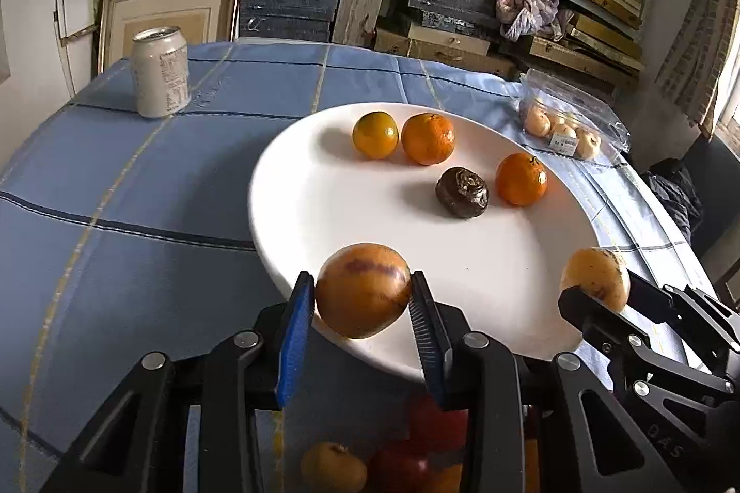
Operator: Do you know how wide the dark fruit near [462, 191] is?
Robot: 4.2 cm
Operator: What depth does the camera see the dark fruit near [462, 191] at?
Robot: 22.3 cm
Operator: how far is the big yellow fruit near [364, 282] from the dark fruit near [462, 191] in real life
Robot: 14.1 cm
